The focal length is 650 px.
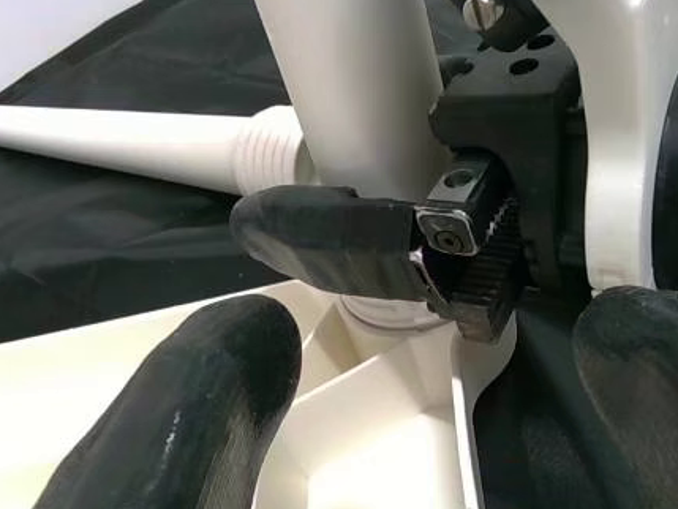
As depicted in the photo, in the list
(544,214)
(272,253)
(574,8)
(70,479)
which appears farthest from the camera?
(272,253)

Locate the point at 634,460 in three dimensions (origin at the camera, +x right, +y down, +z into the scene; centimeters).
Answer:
(4.2, 2.9, 8.6)

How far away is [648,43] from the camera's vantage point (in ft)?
0.31

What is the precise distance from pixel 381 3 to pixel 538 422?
111mm

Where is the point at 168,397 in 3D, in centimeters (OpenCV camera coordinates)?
(-1.8, 1.5, 6.6)

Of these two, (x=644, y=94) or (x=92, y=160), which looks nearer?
(x=644, y=94)

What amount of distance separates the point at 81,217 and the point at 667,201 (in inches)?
10.45

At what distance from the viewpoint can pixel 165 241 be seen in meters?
0.26

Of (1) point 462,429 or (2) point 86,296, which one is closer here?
(1) point 462,429

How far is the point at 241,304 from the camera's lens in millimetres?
90

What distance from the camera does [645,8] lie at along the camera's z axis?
0.298ft

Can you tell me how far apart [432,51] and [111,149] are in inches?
7.87

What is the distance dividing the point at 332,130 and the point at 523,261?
5.6cm

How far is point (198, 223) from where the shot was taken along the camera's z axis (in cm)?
26.5

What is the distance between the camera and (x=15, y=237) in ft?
1.02

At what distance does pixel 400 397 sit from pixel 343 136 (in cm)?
7.3

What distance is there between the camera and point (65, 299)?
261 mm

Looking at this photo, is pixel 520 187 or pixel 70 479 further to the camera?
pixel 520 187

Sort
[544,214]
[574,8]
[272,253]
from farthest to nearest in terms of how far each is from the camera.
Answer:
[272,253] > [544,214] > [574,8]

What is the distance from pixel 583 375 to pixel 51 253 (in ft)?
0.82

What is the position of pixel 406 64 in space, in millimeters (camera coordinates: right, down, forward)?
(16, -43, 145)

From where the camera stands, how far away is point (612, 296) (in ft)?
0.30

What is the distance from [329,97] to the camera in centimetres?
14.8
